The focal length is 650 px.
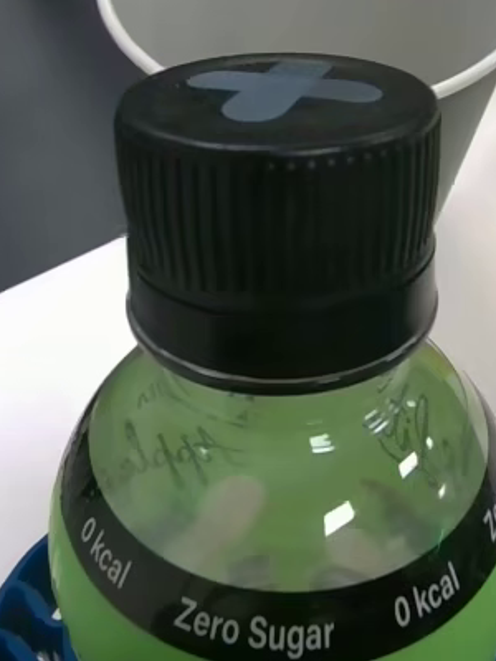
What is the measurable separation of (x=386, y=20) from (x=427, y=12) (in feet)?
0.112

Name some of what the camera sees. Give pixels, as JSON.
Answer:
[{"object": "bottle", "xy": [288, 506]}]

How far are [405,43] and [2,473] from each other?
38.1 cm

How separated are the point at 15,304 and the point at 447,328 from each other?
12.27 inches

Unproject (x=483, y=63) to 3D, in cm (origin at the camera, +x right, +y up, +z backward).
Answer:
(9.4, 10.7, -24.7)

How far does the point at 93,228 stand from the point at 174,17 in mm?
1127

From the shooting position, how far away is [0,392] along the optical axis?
0.458 m

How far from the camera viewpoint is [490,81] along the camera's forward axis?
273mm

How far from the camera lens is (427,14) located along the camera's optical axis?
0.377 m

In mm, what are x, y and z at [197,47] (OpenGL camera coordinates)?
(-31, 173, -389)

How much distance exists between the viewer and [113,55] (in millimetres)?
1693

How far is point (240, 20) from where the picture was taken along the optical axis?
404 mm

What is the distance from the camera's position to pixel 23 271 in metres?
1.419

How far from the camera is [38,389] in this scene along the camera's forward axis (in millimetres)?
457

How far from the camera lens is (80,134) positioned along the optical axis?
5.182ft

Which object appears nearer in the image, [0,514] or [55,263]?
[0,514]
